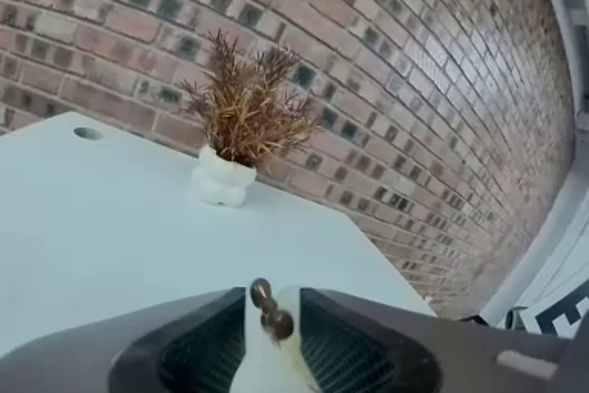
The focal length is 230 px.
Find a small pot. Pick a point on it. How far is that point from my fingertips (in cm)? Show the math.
Where the fingertips would meet: at (283, 285), depth ≈ 11.0 cm
Small pot: at (220, 180), depth ≈ 35.9 cm
Forward = object depth − fingertip depth = 35.9 − 11.0 = 24.9 cm
Right of the fingertips ≈ -8.3 cm
Down from the fingertips ≈ -5.2 cm
Distance = √(forward² + right² + down²) = √(24.9² + (-8.3)² + (-5.2)²) = 26.8 cm
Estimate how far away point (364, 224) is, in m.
0.765
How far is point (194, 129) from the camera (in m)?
0.511
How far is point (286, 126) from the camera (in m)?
0.343
